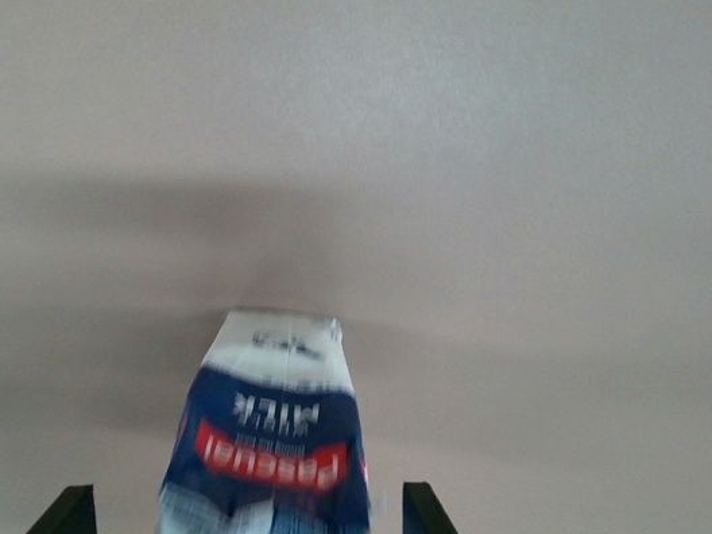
From the lens, the milk at [269, 487] is about 0.16 metres away.
